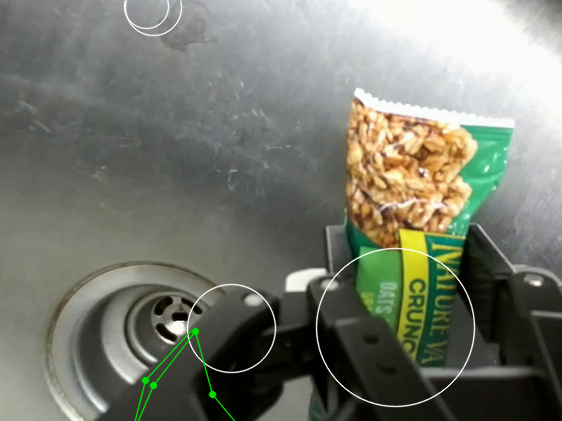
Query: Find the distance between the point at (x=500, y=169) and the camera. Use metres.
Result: about 0.149 m
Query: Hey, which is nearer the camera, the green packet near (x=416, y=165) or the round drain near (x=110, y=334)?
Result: the green packet
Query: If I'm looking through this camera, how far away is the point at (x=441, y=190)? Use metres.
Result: about 0.146 m
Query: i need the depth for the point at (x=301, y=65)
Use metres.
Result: about 0.229 m
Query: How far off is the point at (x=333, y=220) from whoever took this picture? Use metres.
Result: about 0.250 m
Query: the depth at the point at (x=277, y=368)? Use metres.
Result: about 0.120 m
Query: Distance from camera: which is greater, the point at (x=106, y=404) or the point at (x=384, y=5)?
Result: the point at (x=106, y=404)
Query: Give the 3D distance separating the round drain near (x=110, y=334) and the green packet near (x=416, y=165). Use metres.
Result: about 0.236 m
